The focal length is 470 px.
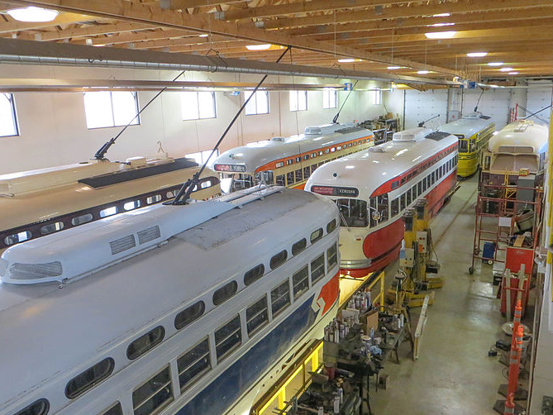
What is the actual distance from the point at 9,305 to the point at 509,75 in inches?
1429

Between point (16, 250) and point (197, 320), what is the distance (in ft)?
6.25

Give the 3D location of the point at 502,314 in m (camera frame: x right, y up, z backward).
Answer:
(5.18, -2.46, -10.61)

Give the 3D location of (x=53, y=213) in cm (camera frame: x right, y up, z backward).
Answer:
(-427, -12, -923)

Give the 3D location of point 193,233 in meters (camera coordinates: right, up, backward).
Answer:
(-1.07, -0.34, -6.14)

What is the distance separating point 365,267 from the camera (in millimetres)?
11480

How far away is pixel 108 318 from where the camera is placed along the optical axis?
4.20 m

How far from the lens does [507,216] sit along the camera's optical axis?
1468cm

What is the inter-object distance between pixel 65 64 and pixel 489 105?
3878 centimetres

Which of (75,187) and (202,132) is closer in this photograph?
(75,187)

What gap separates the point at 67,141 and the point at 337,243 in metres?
12.0

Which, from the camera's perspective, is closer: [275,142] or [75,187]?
[75,187]

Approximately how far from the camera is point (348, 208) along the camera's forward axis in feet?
37.9

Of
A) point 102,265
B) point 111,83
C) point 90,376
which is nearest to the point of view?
point 90,376

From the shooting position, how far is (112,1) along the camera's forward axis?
640 centimetres

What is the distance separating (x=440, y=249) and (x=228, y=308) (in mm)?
11052

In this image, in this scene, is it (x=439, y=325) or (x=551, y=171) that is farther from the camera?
(x=439, y=325)

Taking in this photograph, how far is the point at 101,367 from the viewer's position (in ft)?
13.0

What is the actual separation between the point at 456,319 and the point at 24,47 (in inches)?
381

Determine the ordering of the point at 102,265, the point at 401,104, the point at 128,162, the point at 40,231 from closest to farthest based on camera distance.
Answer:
1. the point at 102,265
2. the point at 40,231
3. the point at 128,162
4. the point at 401,104

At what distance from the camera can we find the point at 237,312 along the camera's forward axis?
5.66 m

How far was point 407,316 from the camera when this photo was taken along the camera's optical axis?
976cm

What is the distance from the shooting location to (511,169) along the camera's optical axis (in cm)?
1631
